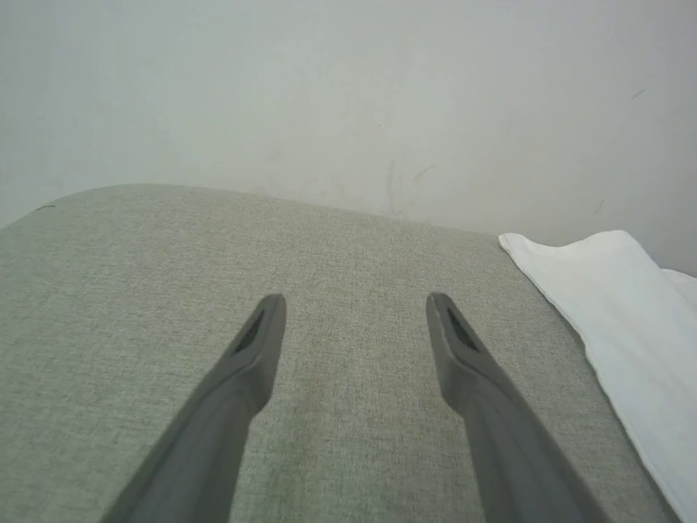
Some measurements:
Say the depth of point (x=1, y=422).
Depth: 13.1 centimetres.
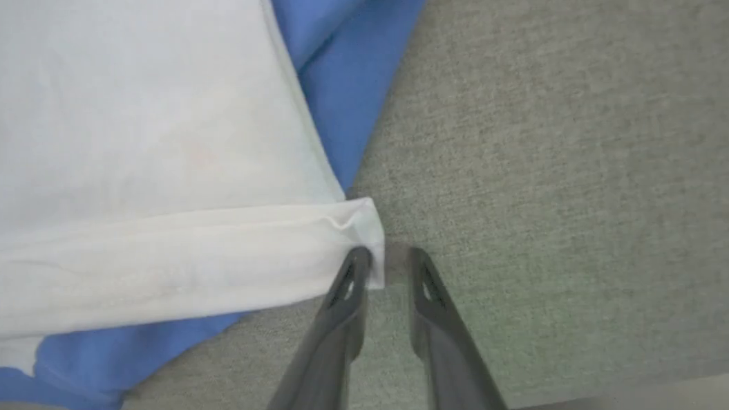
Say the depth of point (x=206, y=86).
Depth: 9.2 centimetres.
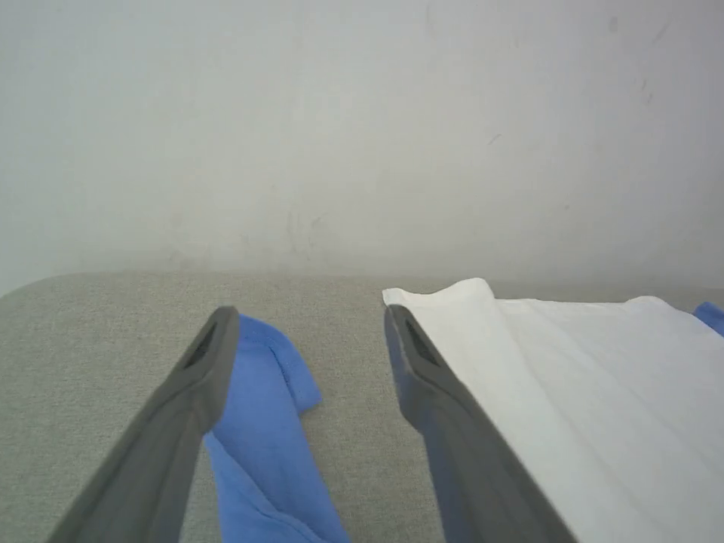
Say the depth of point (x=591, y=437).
Depth: 27.6 centimetres.
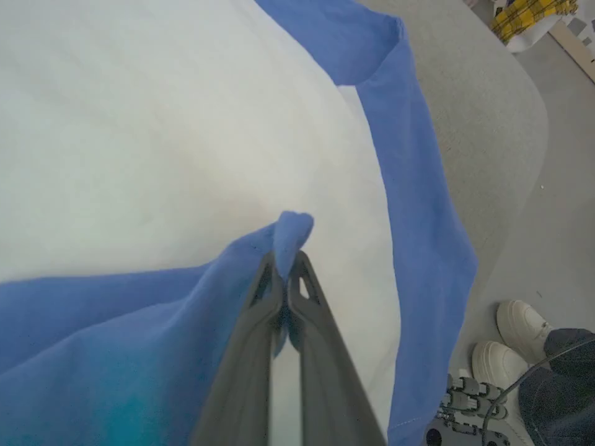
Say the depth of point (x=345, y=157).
Depth: 18.4 centimetres.
